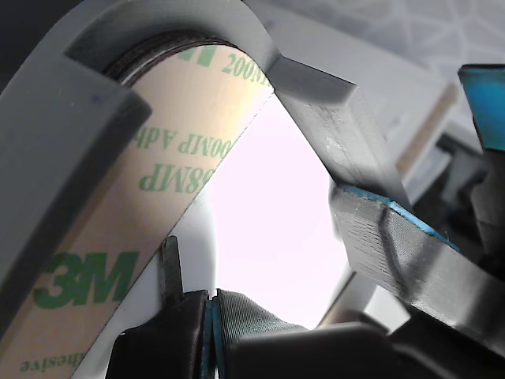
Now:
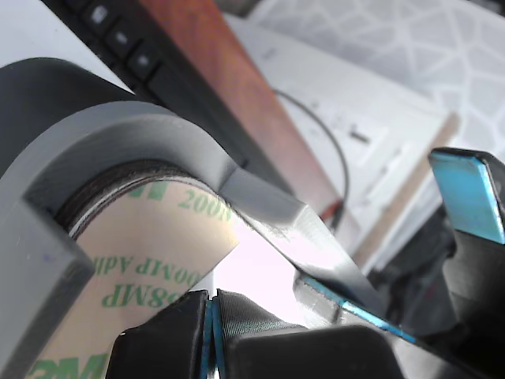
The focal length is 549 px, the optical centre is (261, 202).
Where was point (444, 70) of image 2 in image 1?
[441, 43]
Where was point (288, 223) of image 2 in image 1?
[339, 103]
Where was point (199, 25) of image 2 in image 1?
out of view
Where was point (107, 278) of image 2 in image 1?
[148, 152]
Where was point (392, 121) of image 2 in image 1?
[390, 92]
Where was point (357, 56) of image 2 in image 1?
[354, 28]
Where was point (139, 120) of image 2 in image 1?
out of view
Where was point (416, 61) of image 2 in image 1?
[412, 33]
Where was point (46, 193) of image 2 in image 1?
[89, 52]
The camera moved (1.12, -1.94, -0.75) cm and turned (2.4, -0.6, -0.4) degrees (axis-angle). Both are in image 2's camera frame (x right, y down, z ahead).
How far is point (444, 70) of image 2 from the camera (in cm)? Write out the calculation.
Same point in image 1: (441, 43)
Lens distortion: too large to triangulate
Depth ≈ 201.6 cm
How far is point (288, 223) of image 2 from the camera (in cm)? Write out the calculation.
Same point in image 1: (339, 103)
Lens distortion: small
Without the rotation = (339, 103) rotated by (-2.4, 0.6, 0.4) degrees = (345, 127)
Shift in y = 127 − 223 = -96 px
Pixels from centre = 127 − 202 = -75 px
Depth = (focal length × move down − pixels from centre × move ahead) / shift = (549 × (-1.94) − (-75) × (-0.75)) / (-96) = (-1065.06 − 56.25) / (-96) = -1121.31 / (-96) = 11.7 cm
